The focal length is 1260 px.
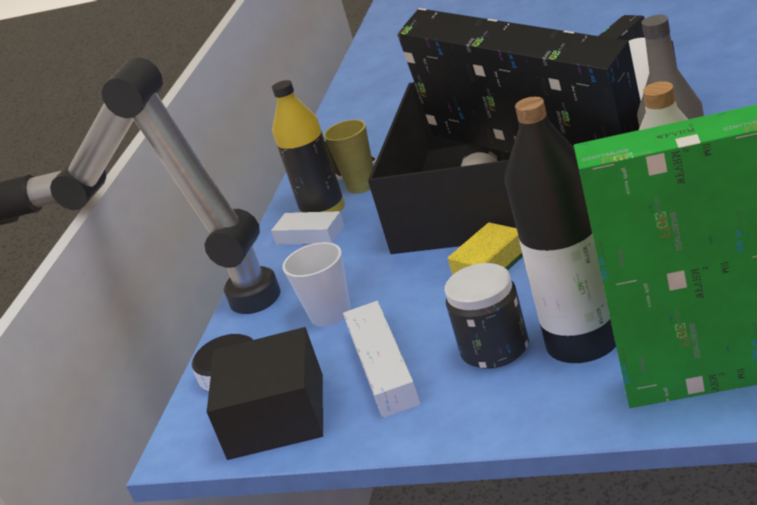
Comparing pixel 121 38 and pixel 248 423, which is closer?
pixel 248 423

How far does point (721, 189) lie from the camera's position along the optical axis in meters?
1.211

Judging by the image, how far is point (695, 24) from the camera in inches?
84.25

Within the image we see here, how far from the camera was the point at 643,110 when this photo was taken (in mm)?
1489

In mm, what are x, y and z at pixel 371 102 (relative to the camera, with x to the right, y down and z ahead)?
(-12, -263, 2221)

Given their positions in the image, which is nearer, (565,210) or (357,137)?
(565,210)

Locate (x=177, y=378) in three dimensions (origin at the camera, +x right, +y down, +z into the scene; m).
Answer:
(-0.315, 0.197, 1.984)

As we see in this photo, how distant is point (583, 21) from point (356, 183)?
0.616 meters

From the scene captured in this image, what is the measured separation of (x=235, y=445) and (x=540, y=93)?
597 millimetres

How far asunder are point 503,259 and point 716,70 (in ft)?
1.898

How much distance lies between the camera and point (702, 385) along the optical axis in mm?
1332

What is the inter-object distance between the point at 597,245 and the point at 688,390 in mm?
210

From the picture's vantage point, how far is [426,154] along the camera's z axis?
1.982 metres

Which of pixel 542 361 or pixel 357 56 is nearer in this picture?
pixel 542 361

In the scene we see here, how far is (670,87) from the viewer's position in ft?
4.158

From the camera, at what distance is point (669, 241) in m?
1.243

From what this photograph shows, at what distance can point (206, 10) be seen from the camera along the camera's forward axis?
6.059m
